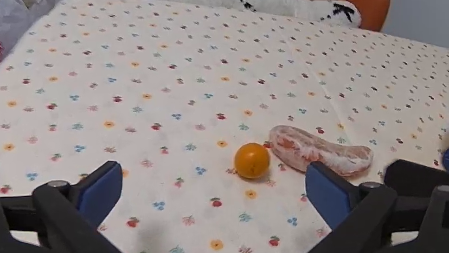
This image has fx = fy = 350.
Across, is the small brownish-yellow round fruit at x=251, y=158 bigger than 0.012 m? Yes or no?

yes

